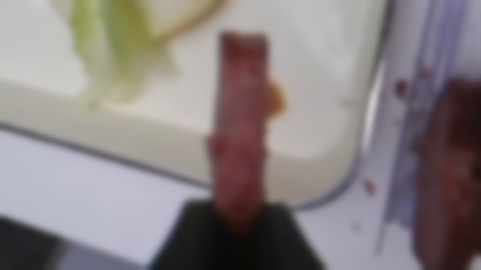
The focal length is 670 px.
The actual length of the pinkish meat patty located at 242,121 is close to 0.036 m.
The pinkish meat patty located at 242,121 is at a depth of 0.117 m.
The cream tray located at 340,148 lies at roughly 0.251 m from the camera.
